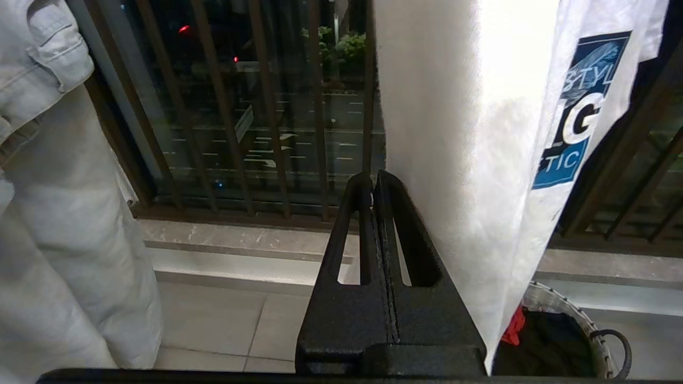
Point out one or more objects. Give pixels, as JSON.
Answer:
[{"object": "laundry basket", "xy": [565, 314]}]

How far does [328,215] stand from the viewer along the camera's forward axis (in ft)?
4.186

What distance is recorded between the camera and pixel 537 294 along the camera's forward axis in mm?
883

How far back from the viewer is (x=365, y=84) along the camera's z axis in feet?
2.988

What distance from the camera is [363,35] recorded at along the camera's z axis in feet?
2.702
